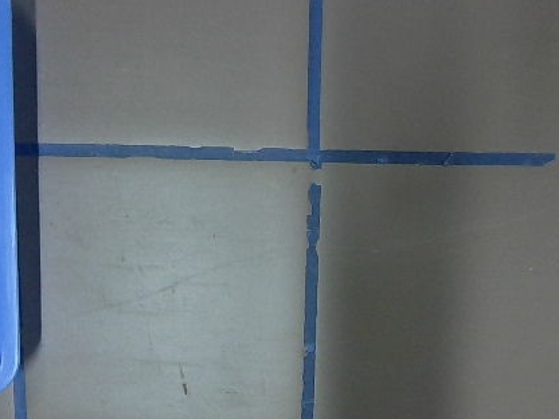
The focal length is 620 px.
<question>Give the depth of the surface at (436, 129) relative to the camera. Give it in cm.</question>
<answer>47.9 centimetres</answer>
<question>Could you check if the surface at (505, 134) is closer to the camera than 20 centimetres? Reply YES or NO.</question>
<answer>NO</answer>
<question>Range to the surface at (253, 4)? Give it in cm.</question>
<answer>47.3 centimetres</answer>
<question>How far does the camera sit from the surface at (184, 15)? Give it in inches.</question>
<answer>18.7 inches</answer>
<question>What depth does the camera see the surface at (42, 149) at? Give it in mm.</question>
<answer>492 millimetres</answer>
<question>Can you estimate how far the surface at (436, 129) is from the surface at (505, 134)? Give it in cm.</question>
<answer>5.4 centimetres</answer>
